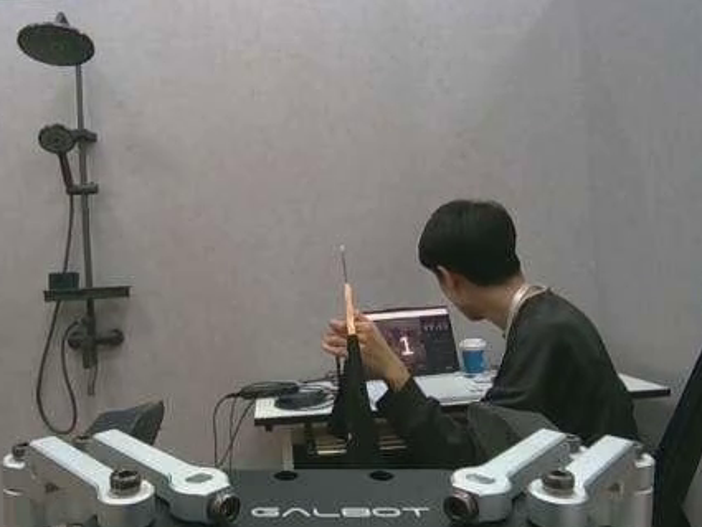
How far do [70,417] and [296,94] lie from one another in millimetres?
1412

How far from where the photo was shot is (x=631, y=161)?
2181 millimetres

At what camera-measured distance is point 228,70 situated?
2308 mm

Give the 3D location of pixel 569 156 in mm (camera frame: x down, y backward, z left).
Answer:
(-393, -2456, -791)

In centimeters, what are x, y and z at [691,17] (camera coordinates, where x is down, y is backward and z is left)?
(-67.5, -186.5, -92.6)

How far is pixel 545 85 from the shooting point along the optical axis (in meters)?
2.450

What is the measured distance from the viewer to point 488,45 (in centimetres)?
242.7

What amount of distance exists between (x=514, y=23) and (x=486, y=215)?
4.477 feet

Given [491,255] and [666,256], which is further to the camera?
[666,256]

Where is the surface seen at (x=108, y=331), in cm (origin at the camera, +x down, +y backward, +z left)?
(24.1, -222.5, 86.1)

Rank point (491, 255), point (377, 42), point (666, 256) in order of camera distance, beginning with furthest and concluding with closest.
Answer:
point (377, 42), point (666, 256), point (491, 255)

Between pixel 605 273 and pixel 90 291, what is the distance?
5.881 ft

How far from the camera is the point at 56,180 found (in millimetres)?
2225

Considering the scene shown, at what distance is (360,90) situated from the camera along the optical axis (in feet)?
7.762

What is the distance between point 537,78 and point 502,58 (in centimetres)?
14.7

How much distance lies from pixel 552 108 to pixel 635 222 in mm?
546

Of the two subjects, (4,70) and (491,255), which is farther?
(4,70)

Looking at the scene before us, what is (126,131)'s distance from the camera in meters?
2.259

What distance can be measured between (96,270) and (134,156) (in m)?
0.431

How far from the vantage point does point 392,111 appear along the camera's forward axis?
93.66 inches

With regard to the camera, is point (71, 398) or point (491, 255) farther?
point (71, 398)

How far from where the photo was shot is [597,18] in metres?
2.344

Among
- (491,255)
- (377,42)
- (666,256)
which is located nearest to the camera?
(491,255)
